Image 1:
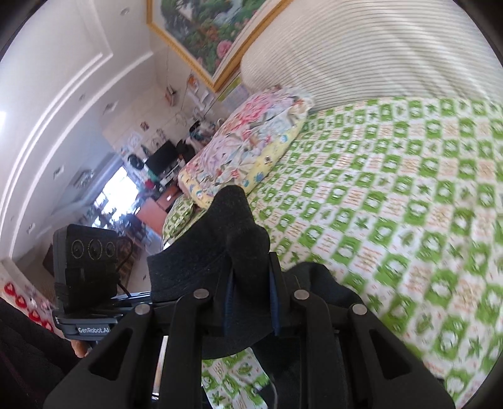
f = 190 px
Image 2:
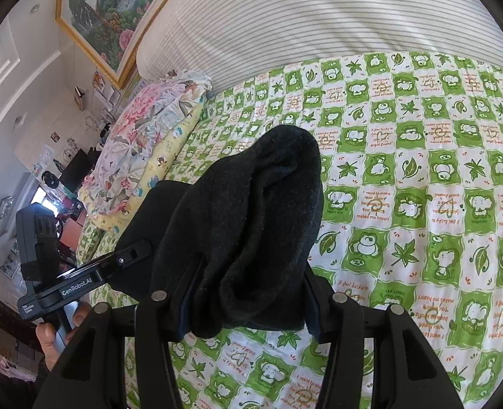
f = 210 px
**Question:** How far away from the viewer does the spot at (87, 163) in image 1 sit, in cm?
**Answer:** ~297.5 cm

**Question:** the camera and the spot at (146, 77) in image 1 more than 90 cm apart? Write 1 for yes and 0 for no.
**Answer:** 1

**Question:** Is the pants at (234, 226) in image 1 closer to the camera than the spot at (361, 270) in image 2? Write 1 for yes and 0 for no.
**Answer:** 1

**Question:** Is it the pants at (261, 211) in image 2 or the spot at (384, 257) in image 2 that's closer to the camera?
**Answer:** The pants at (261, 211) in image 2

